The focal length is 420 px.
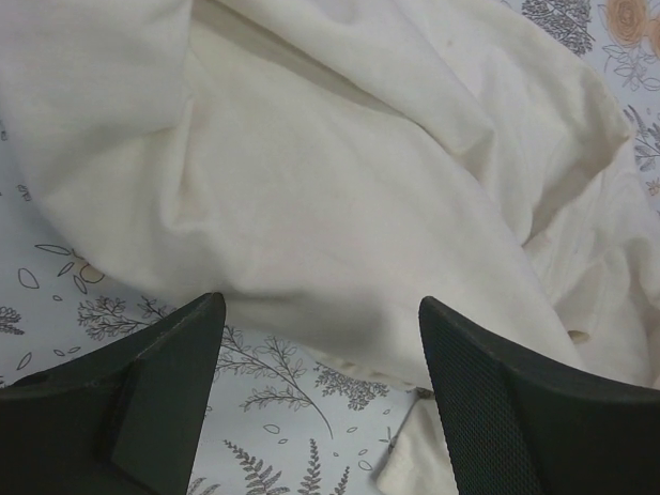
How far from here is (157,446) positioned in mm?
92

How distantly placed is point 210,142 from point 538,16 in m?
0.206

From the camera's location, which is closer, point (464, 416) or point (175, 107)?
point (464, 416)

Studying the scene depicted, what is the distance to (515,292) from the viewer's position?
204 millimetres

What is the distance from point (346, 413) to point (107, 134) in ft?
0.543

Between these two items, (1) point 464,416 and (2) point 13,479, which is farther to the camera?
(1) point 464,416

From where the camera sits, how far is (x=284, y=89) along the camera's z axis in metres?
0.182

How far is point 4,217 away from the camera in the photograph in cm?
14.9

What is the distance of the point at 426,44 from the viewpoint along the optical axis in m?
0.179

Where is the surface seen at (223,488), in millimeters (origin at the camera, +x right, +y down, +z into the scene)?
(-50, 111, 190)

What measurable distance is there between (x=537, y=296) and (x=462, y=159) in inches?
3.09

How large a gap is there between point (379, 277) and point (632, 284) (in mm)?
211

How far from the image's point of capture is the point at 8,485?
0.172 ft

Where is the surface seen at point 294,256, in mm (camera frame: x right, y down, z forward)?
(-14, 3, 164)

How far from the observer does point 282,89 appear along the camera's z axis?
0.596 feet

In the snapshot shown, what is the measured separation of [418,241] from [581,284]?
0.144m

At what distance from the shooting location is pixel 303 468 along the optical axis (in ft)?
0.673

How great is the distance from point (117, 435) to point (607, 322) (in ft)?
1.024

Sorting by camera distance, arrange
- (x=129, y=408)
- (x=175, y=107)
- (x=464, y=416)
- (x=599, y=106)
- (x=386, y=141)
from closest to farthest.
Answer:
(x=129, y=408), (x=464, y=416), (x=175, y=107), (x=386, y=141), (x=599, y=106)

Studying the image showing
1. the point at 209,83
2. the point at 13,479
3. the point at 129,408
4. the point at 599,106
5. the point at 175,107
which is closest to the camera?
the point at 13,479

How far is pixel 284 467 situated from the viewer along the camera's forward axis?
0.201m

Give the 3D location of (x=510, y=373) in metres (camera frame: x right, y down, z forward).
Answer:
(0.034, 0.024, 0.079)

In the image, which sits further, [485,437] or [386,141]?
[386,141]
